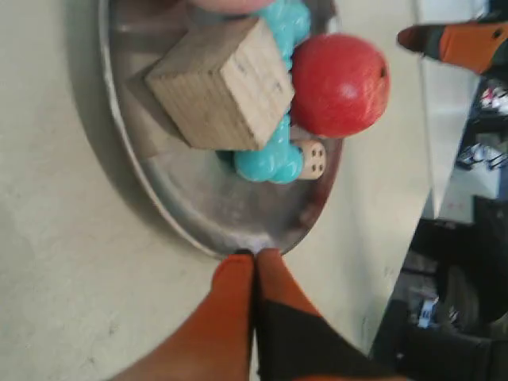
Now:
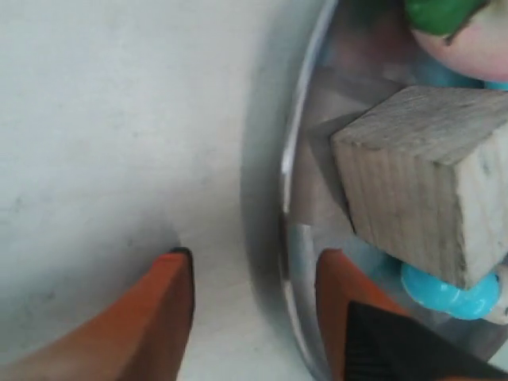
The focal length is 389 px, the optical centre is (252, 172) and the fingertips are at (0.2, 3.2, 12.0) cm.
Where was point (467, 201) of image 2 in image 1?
[236, 91]
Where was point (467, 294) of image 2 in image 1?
[278, 161]
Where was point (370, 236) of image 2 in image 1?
[199, 143]
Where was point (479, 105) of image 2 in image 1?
[232, 30]
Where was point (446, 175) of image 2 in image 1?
[217, 78]
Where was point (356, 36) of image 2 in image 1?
[138, 2]
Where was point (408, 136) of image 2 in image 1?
[192, 61]
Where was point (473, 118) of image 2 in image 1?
[228, 39]
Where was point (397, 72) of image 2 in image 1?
[180, 23]
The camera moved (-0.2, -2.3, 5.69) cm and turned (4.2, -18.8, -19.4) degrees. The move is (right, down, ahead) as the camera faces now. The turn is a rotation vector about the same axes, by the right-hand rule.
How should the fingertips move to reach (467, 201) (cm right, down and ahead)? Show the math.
Match in image 1: (236, 91)
Lens distortion: small
With the camera's turn undone = (236, 91) rotated by (-4.2, 18.8, 19.4) degrees = (388, 138)
Parallax in x = 388 - 467 = -79 px
Pixels from centre = 388 - 252 = 136 px
Depth = (focal length * move right - pixels from centre * move ahead) / parallax = (389 * (-0.2) - 136 * 5.69) / (-79) = (-77.8 - 773.84) / (-79) = -851.64 / (-79) = 10.8 cm
Right of the camera = (x - centre x) * depth / focal length = (467 - 252) * 10.8 / 389 = 6.0 cm
Down from the camera = (y - centre y) * depth / focal length = (201 - 172) * 10.8 / 389 = 0.8 cm
Offset = (right, down, depth) - fingertips = (6.0, 0.8, 10.8) - (0.2, 3.2, 12.0) = (5.8, -2.4, -1.2) cm
Would closing now pinch that exact spot? no
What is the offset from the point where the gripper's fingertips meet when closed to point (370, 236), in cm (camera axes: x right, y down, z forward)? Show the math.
Match in image 1: (199, 143)
Lens distortion: small
With the camera's turn undone = (199, 143) rotated by (-4.2, 18.8, 19.4) degrees = (333, 177)
Parallax in y = 177 - 236 = -59 px
Pixels from centre = 177 - 172 = 5 px
Depth = (focal length * move down - pixels from centre * move ahead) / parallax = (389 * (-2.3) - 5 * 5.69) / (-59) = (-894.7 - 28.45) / (-59) = -923.15 / (-59) = 15.6 cm
Right of the camera = (x - centre x) * depth / focal length = (370 - 252) * 15.6 / 389 = 4.7 cm
Down from the camera = (y - centre y) * depth / focal length = (236 - 172) * 15.6 / 389 = 2.6 cm
Offset = (right, down, depth) - fingertips = (4.7, 2.6, 15.6) - (0.2, 3.2, 12.0) = (4.5, -0.6, 3.6) cm
Would closing now pinch that exact spot? no
